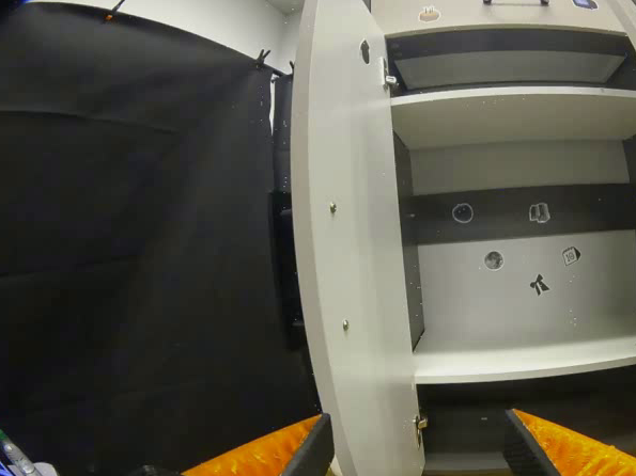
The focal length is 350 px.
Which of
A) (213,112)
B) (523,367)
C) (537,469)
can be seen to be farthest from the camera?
(213,112)

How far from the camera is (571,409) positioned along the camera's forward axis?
468 mm

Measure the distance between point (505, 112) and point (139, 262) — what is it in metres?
0.830

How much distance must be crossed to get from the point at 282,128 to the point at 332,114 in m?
0.997

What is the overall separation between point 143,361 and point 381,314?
0.682 meters

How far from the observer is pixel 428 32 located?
44.0 centimetres

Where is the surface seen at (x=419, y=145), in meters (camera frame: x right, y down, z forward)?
(0.193, -0.215, 0.655)

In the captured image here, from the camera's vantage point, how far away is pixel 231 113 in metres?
1.011

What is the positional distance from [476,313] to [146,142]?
904mm

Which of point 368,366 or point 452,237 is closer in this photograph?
point 368,366

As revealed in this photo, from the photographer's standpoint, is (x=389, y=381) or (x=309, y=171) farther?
(x=389, y=381)

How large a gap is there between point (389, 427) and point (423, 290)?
0.424 meters

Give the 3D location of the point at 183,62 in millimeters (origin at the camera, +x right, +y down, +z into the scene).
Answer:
(-431, -557, 804)

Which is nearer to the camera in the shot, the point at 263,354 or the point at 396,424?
the point at 396,424

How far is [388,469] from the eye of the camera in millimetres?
280

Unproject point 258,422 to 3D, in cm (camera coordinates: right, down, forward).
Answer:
(-23.8, 64.2, 95.5)

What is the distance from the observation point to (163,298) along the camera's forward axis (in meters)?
0.802

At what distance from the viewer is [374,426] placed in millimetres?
270

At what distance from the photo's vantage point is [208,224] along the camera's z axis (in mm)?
947

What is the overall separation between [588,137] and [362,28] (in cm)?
51.1

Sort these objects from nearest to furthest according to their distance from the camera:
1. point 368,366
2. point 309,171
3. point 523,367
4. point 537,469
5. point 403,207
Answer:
point 537,469
point 309,171
point 368,366
point 523,367
point 403,207

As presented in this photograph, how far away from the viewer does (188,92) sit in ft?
2.800

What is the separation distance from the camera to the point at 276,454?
4.29 inches
